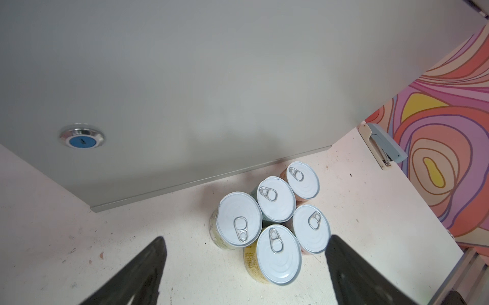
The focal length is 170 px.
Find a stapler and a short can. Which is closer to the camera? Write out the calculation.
Stapler: at (386, 149), depth ≈ 53.2 cm
Short can: at (235, 221), depth ≈ 25.6 cm
Comparison: 25.6 < 53.2
Answer: short can
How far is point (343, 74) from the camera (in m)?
0.205
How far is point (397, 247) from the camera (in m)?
0.411
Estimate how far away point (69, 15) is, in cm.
7.9
